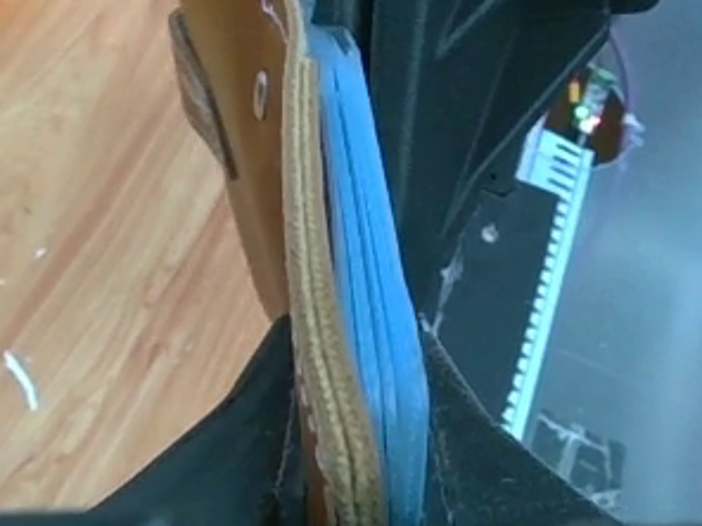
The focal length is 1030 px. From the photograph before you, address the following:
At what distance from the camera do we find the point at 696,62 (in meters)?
0.767

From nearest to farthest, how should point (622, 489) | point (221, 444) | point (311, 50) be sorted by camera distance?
point (221, 444)
point (311, 50)
point (622, 489)

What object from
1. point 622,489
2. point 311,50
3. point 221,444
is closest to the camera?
point 221,444

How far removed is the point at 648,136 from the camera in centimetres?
71.6

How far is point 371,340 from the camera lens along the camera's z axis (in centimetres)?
10.3

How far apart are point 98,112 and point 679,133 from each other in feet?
1.326

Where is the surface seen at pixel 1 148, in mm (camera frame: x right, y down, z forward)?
(-193, -64, 567)

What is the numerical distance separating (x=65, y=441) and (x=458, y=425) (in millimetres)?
438

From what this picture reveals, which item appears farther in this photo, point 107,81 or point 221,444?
point 107,81

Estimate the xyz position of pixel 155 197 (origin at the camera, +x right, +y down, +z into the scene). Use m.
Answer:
(-0.110, -0.037, 0.581)

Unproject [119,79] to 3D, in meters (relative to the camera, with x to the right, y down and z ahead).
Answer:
(-0.137, -0.110, 0.610)

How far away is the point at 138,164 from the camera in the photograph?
0.587 m

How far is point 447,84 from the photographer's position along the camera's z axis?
149mm

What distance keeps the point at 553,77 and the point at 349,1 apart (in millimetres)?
51

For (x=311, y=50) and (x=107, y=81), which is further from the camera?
(x=107, y=81)

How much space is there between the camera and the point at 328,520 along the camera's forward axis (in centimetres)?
9.3

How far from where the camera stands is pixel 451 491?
0.085 m

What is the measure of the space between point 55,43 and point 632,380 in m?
0.400

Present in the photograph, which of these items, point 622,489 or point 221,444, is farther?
point 622,489

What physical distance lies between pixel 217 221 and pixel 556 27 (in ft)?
1.390

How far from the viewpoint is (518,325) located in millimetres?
609

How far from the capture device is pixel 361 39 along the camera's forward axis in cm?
14.2

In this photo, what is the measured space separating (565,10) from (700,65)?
2.104ft
